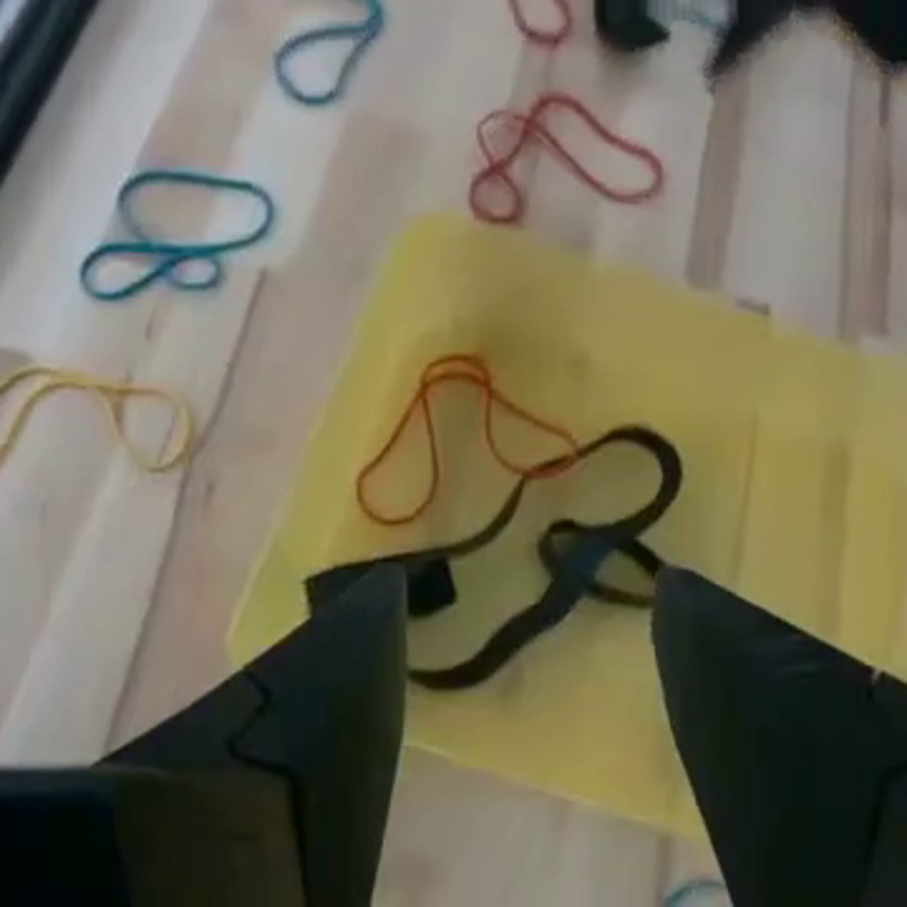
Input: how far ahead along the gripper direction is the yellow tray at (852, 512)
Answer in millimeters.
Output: ~227 mm.
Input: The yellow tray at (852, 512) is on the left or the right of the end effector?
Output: Right.
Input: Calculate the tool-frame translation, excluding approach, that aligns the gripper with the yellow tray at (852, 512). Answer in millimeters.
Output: 159 mm to the right / 85 mm down.
